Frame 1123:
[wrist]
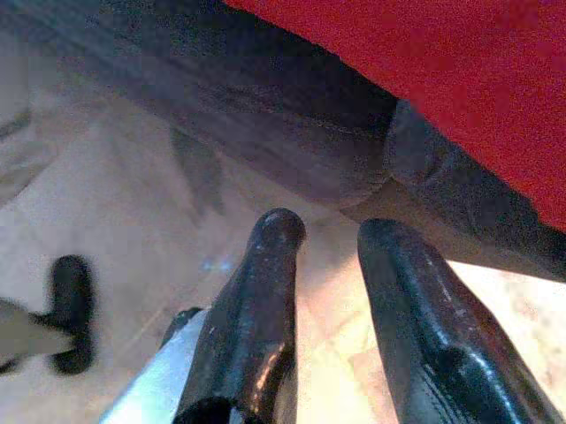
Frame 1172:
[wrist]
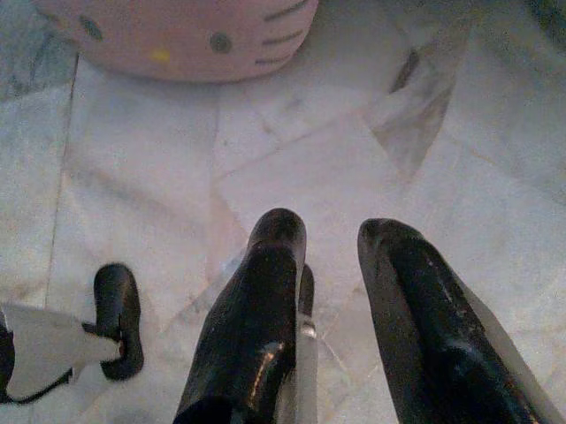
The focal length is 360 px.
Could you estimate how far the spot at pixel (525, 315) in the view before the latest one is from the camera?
Close to 69.5 centimetres.
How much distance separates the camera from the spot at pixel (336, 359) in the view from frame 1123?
The depth is 63.8 centimetres.
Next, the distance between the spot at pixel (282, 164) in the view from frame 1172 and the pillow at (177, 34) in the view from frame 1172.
About 26.8 centimetres, straight-line.
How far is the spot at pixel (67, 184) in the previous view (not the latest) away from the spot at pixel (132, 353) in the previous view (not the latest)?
It comes to 31.7 centimetres.
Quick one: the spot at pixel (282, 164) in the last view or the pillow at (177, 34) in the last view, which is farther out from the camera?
The spot at pixel (282, 164) in the last view, by depth.
